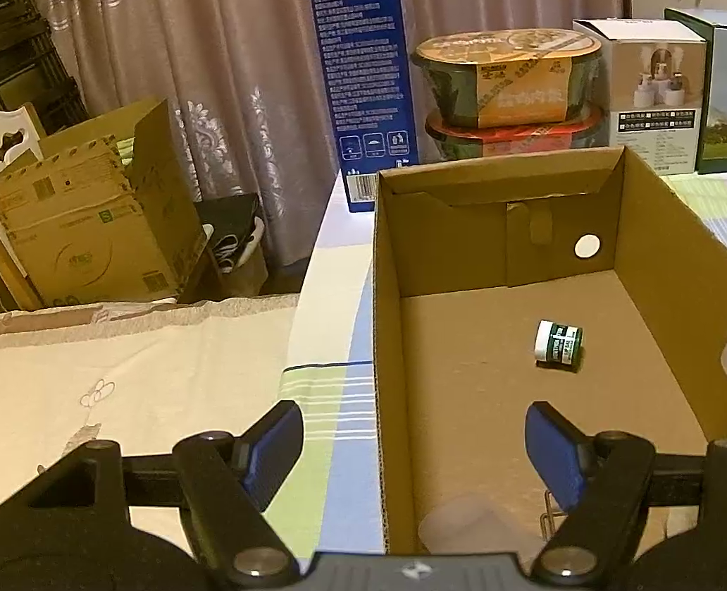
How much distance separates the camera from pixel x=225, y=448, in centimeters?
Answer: 10.3 centimeters.
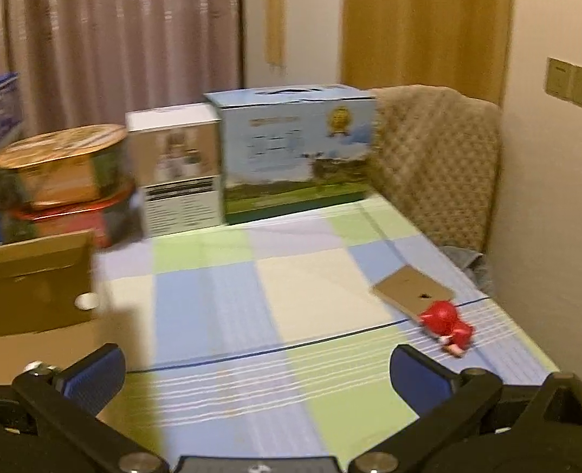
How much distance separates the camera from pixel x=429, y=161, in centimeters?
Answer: 88.0 centimeters.
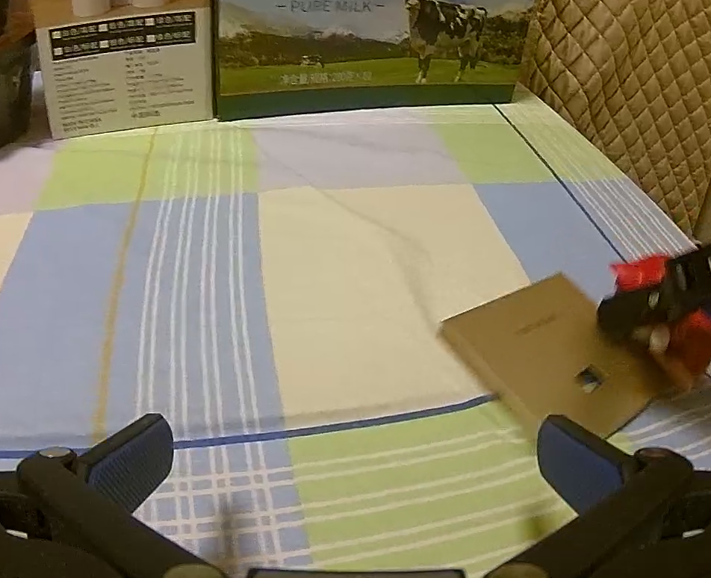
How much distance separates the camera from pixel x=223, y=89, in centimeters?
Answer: 39.3 centimeters.
